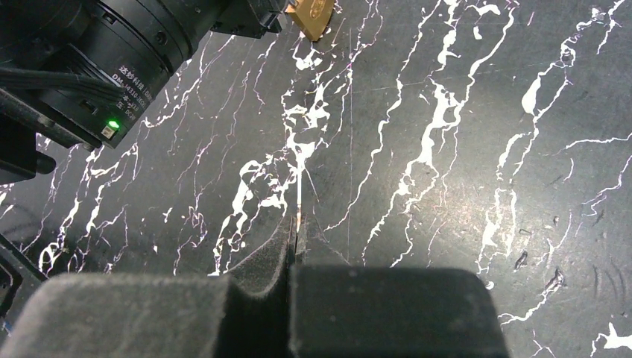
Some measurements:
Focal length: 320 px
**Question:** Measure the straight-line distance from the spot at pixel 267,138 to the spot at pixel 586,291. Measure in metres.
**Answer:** They're about 0.253 m apart.

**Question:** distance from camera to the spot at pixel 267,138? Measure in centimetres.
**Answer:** It's 29.2 cm away.

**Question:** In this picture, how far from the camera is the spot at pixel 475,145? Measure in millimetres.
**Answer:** Maybe 232 mm.

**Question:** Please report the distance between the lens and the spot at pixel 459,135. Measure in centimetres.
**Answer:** Roughly 23.7 cm from the viewpoint.

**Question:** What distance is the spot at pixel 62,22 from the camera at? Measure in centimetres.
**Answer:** About 11.7 cm.

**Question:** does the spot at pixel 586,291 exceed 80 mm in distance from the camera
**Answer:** yes

